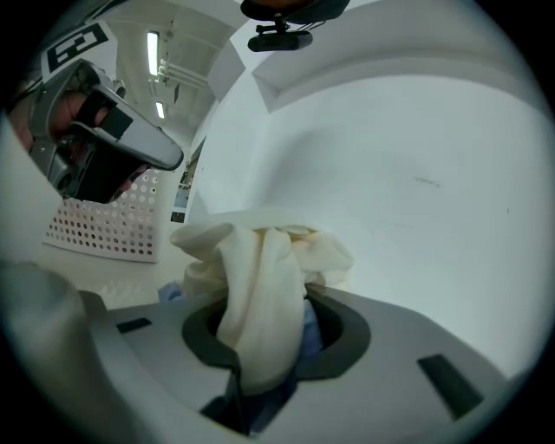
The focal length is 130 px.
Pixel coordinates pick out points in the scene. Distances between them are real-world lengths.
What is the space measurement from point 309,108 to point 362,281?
495 millimetres

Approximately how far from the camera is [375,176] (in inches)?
8.10

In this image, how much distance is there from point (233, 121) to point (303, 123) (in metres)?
0.286

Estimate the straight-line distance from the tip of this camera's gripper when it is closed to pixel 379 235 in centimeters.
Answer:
20.3

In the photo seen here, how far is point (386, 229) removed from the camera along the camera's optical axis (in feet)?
0.606

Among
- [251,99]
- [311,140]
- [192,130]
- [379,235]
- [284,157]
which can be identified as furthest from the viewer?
[192,130]

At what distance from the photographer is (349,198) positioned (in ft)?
0.784

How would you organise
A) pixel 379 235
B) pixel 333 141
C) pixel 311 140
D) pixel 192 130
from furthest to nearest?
pixel 192 130
pixel 311 140
pixel 333 141
pixel 379 235

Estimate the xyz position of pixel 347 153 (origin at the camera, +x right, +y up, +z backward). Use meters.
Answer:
(0.152, 0.147, -0.249)

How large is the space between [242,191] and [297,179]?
0.292 metres

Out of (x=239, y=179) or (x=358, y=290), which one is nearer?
(x=358, y=290)

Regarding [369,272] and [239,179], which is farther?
[239,179]

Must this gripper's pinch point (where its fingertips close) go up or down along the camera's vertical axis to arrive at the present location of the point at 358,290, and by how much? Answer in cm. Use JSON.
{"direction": "down", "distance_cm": 7.7}

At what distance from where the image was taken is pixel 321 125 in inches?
12.01

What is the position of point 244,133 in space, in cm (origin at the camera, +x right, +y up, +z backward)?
(-14.1, 36.1, -47.6)

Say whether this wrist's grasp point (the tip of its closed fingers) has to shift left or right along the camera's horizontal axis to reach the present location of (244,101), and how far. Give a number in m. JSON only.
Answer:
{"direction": "left", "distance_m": 0.135}

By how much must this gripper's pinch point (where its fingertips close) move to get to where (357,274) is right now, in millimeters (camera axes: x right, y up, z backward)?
(153, -47, -101)

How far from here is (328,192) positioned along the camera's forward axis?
275 millimetres

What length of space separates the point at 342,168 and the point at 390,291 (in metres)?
0.254

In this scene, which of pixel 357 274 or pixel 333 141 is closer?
pixel 357 274

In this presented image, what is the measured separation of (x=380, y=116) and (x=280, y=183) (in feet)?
1.022

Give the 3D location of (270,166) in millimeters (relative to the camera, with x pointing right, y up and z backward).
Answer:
(-28, 192, -445)

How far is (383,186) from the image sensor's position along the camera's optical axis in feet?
0.634

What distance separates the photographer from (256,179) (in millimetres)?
499

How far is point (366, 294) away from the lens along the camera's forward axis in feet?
0.619

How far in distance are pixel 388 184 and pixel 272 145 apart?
0.408 m

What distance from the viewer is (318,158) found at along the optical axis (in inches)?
11.92
